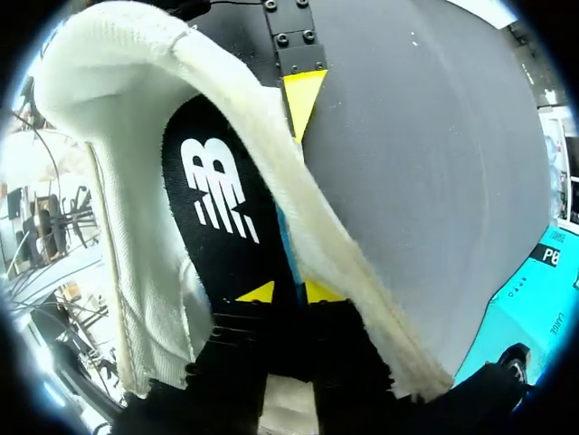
For the log: distance between the point at (x=365, y=136) and the point at (x=418, y=312)? In centimetres, please. Reply in plain English.

The real-world distance between the point at (x=365, y=136) and the point at (x=418, y=312) is approximately 15.5 centimetres.

The point at (x=268, y=49) — depth? In centimetres, please. Reply in plain English.

From where the picture was taken, the point at (x=268, y=49) is about 10.1 centimetres away.

depth from camera for the point at (x=397, y=76)
In centimetres, please. Reply in plain English.

The z-distance from the camera to the point at (x=397, y=76) is 9.7 centimetres.

quick q: the point at (x=365, y=136) under 5 centimetres from the cam?

No.

I'd like the distance from the camera to the point at (x=321, y=65). In centimetres, please. Reply in plain English.

The distance between the lens and the point at (x=321, y=65) is 6.6 centimetres.

how far between the point at (x=321, y=65) and the point at (x=294, y=105)
In centimetres, please. Reply in plain English.

A straight line from the point at (x=321, y=65) to the point at (x=294, y=105) would be 2.4 centimetres long.

the depth at the point at (x=389, y=219)? In centimetres, please. Reply in plain English.

The point at (x=389, y=219) has a depth from the camera of 11.7 centimetres.

Can you tell how far the point at (x=294, y=105) is from the camera? In centimetres, please. Reply in plain English.

The point at (x=294, y=105) has a depth from the camera of 8.1 centimetres.

